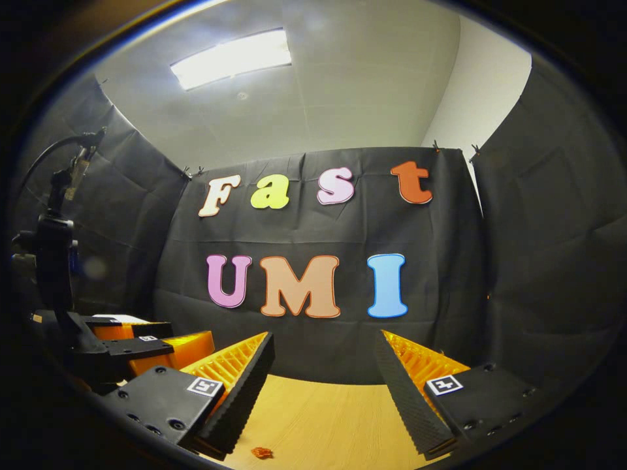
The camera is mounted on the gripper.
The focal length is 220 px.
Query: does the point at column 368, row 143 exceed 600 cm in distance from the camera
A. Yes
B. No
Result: B.
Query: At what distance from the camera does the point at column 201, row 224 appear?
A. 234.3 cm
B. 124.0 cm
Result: B.
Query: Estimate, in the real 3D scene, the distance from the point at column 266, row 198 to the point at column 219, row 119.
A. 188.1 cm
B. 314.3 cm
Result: A.
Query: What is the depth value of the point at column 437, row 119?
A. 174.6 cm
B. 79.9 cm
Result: A.
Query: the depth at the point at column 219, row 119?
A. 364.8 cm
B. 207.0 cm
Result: B.
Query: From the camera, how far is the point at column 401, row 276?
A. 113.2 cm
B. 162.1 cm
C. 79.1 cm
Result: C.
